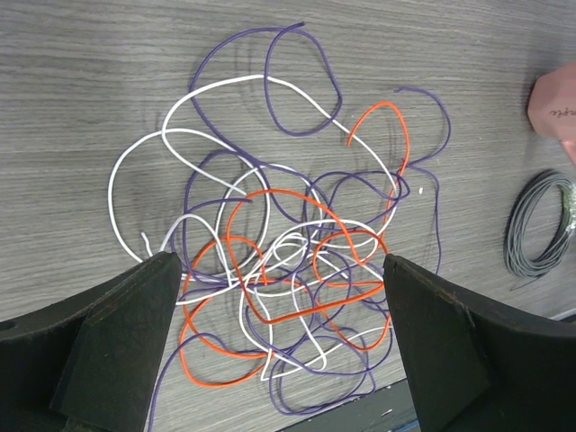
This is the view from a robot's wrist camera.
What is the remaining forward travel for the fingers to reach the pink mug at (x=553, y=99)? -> 7.7 in.
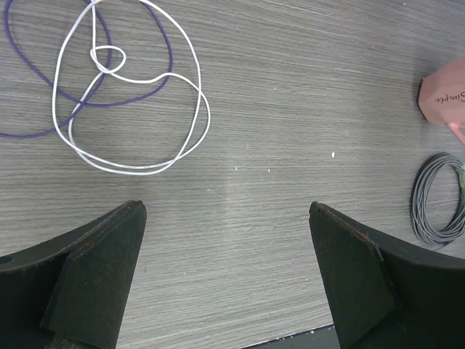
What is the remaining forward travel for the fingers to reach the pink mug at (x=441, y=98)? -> 7.3 in.
